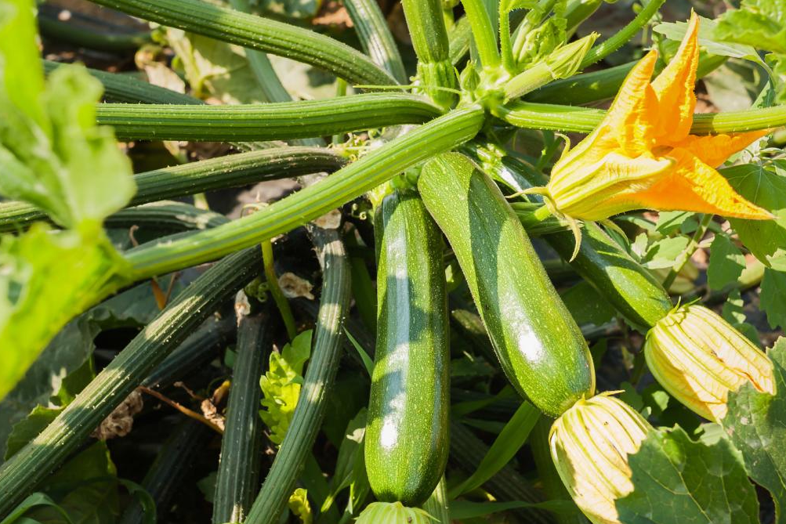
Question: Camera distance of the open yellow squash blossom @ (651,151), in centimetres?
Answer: about 61.7 centimetres

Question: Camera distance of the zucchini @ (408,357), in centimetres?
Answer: about 67.0 centimetres

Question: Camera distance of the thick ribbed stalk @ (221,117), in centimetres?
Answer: about 65.1 centimetres

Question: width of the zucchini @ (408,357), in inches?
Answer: about 1.4 inches

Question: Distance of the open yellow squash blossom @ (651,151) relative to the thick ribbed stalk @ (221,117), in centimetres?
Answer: about 20.8 centimetres

